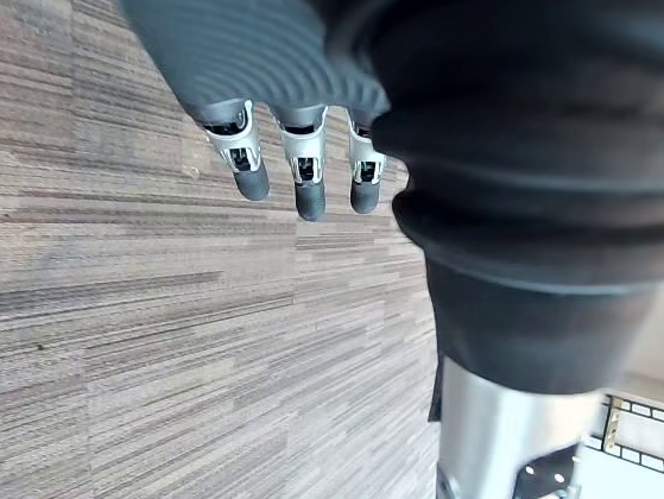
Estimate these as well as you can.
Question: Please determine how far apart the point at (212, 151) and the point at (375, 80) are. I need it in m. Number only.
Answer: 0.641

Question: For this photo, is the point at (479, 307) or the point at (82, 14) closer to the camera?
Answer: point at (479, 307)

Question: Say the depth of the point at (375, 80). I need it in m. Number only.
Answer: 0.063

